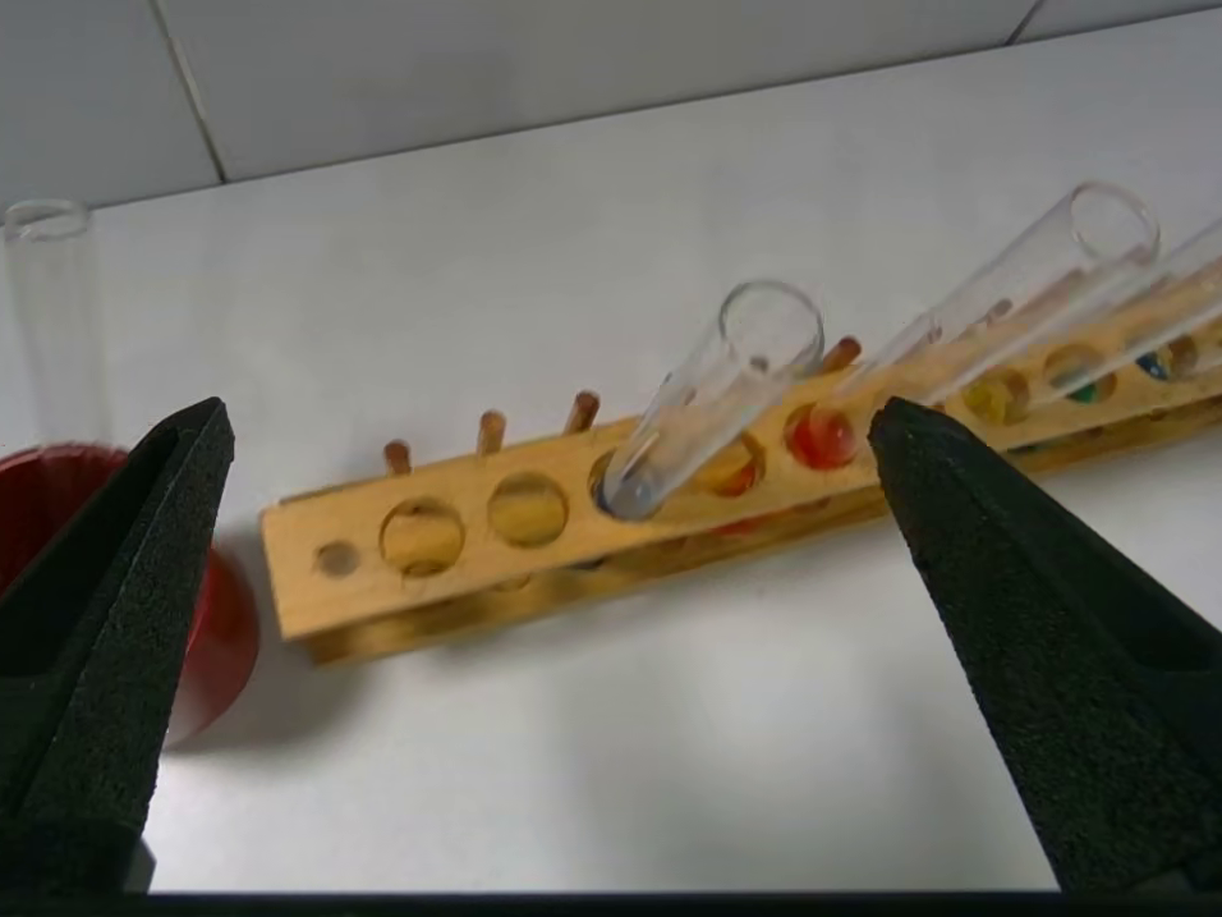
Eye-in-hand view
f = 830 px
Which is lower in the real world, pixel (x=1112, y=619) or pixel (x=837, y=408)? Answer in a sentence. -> Of pixel (x=1112, y=619) and pixel (x=837, y=408), pixel (x=837, y=408) is lower.
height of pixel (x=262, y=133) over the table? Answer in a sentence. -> Relative to the table, the height of pixel (x=262, y=133) is 26 mm.
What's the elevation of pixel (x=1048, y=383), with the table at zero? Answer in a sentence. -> Relative to the table, the height of pixel (x=1048, y=383) is 89 mm.
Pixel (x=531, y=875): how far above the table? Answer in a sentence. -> Relative to the table, the height of pixel (x=531, y=875) is 0 mm.
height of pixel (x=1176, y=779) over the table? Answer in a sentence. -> Relative to the table, the height of pixel (x=1176, y=779) is 240 mm.
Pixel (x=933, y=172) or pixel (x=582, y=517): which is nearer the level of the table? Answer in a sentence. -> Of pixel (x=933, y=172) and pixel (x=582, y=517), pixel (x=933, y=172) is lower.
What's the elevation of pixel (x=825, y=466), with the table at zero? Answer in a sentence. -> Relative to the table, the height of pixel (x=825, y=466) is 88 mm.
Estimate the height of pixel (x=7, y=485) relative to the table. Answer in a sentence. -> Measured up from the table, pixel (x=7, y=485) is at 86 mm.
